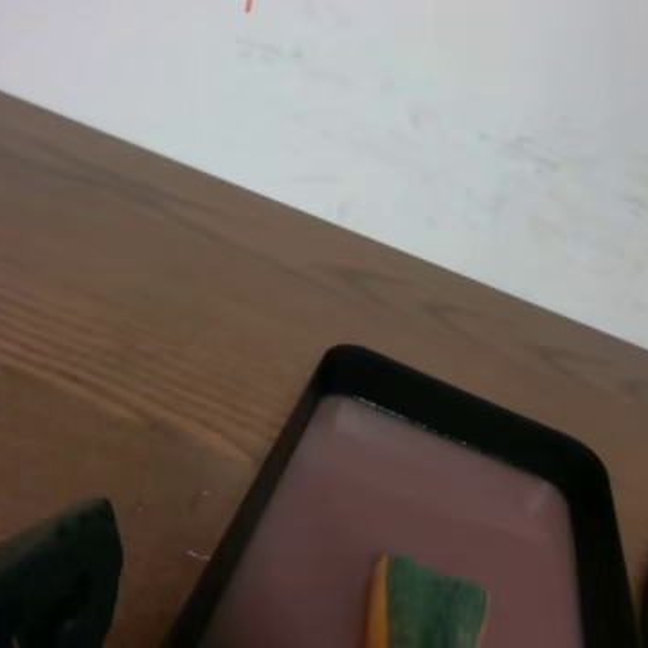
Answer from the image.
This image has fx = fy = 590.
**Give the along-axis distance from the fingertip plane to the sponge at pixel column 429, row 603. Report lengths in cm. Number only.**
10.0

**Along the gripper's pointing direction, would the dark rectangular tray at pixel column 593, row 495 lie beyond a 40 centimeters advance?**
Nope.

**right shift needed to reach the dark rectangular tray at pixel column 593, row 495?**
Yep.

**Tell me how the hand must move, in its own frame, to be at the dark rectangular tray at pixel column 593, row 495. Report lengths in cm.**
right: 11.8 / down: 17.7 / forward: 20.3

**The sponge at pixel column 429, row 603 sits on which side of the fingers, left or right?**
right

